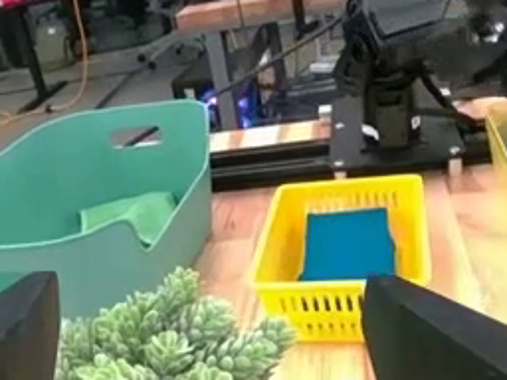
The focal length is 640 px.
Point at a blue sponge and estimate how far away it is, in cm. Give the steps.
Position in the image: (347, 234)
Edges: (305, 249), (393, 241)
Size in the image = √((393 − 305)² + (249 − 241)²) = 88 px
True size ≈ 6.5 cm
Depth = focal length × true size / size in the image = 640 × 6.5 / 88 = 47.3 cm
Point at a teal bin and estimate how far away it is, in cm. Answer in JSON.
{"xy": [88, 175], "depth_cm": 67.6}
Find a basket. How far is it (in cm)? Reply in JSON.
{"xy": [321, 305], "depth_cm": 41.2}
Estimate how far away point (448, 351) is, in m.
0.080
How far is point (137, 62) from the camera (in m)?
4.861
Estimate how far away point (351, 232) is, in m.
0.498
